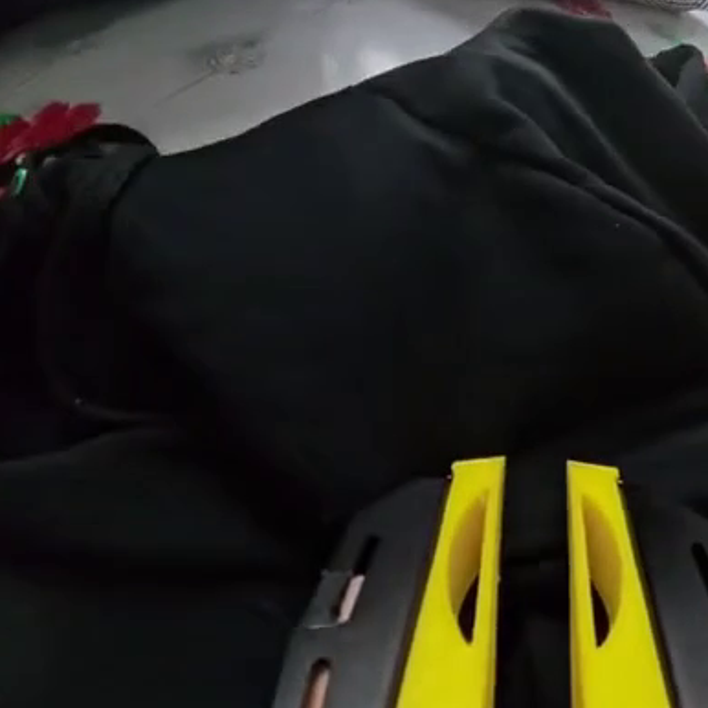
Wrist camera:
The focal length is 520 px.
Figure out the depth difference between pixel 415,33 and the closer pixel 189,575
a. 205 mm
b. 95 mm
Answer:
a.
From where this photo was taken, how far away is pixel 199,639?
a. 212 mm
b. 138 mm
Answer:
b.
When you look at this photo, can you tell me which of the two, pixel 123,483 or pixel 136,697, is positioned farther away from the camera that took it?
a. pixel 123,483
b. pixel 136,697
Answer:
a.
Estimate depth: pixel 125,666.
a. 268 mm
b. 132 mm
Answer:
b.
